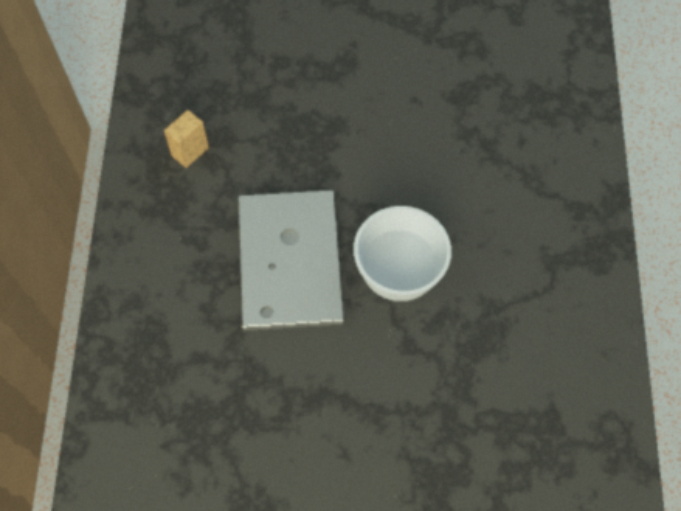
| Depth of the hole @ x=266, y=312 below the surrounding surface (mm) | 8 millimetres |
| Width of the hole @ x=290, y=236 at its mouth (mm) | 19 millimetres |
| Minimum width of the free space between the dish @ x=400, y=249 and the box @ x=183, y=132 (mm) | 190 millimetres |
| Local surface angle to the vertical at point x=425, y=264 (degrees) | 90 deg |
